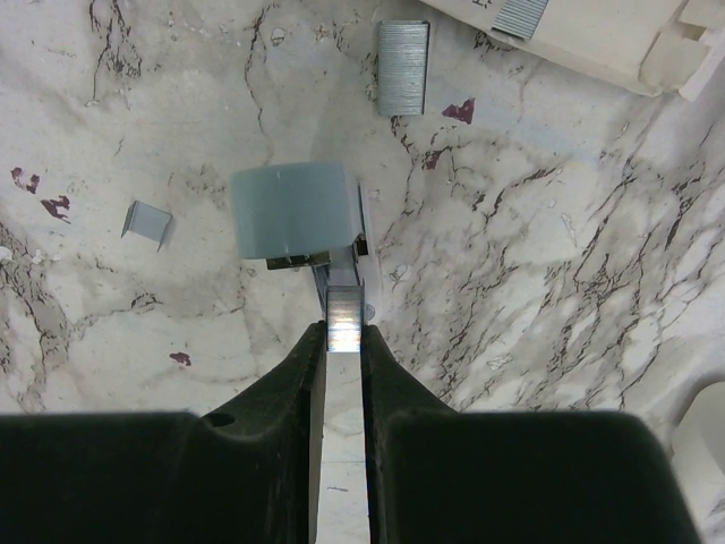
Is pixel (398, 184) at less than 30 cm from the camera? yep
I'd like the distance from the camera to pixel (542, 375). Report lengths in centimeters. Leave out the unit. 20.7
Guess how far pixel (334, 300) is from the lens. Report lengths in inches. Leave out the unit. 5.9
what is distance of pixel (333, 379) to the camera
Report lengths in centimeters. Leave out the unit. 20.6
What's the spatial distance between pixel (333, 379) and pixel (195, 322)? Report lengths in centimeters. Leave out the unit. 6.7
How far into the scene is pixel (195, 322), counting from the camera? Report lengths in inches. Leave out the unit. 7.2
